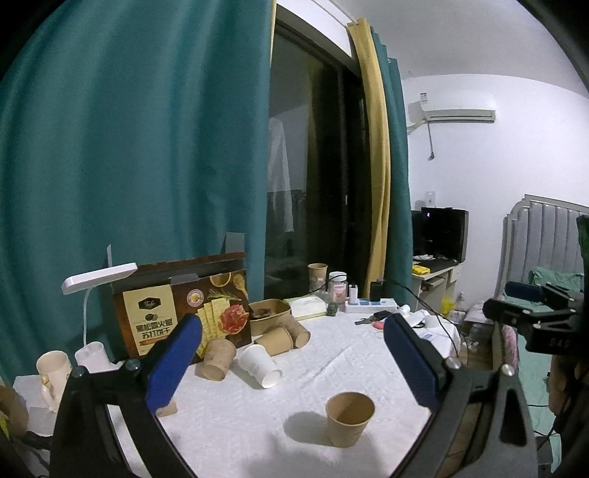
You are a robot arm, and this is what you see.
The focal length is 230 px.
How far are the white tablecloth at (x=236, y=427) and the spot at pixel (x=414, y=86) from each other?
9.3 feet
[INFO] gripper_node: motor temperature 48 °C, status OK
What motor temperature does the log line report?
The log line reports a motor temperature of 48 °C.
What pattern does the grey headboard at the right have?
Vertical padded panels
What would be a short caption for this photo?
Paper cups on a white table
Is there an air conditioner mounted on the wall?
Yes, a white air conditioner is mounted high on the wall.
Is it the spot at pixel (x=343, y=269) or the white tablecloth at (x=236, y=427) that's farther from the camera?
the spot at pixel (x=343, y=269)
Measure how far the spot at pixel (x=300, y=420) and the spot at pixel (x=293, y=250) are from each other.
4.3 feet
